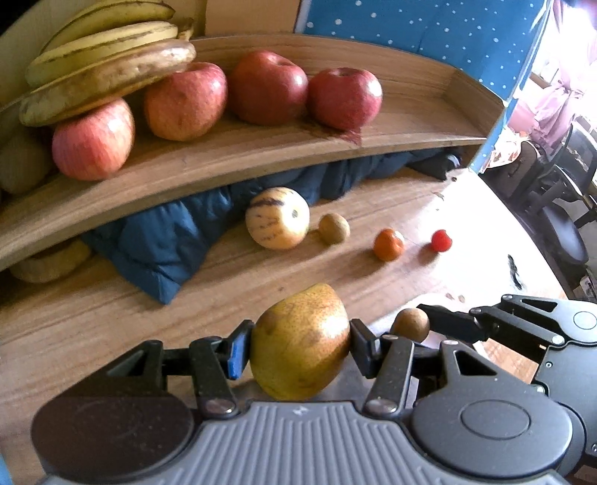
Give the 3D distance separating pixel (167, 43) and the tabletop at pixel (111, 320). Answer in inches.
7.7 inches
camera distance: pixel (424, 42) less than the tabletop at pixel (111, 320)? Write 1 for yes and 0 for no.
0
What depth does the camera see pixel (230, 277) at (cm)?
20.7 centimetres
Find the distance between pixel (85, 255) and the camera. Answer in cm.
17.8 centimetres
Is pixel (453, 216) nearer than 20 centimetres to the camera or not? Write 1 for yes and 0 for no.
0
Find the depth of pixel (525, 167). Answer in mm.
1419 millimetres
